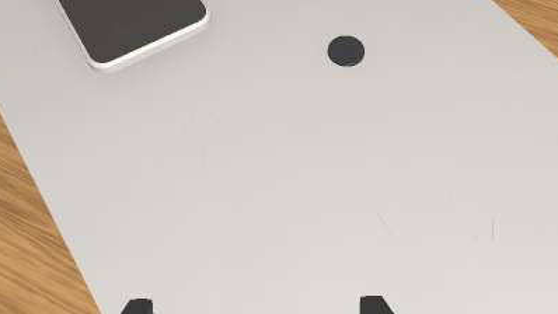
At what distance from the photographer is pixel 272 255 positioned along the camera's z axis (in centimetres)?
25.0

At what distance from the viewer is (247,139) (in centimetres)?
27.7

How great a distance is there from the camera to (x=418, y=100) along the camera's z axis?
0.288m

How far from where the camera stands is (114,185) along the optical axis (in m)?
0.265

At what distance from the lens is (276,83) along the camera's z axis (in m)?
0.292

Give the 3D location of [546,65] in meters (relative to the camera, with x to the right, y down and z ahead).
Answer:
(0.137, -0.047, 0.298)

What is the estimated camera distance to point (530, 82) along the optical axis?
293mm

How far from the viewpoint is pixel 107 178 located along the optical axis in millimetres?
267

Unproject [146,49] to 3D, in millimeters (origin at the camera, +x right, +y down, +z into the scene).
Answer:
(-68, -55, 293)

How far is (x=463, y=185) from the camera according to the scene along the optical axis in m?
0.266

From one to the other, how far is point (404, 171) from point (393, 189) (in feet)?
0.037
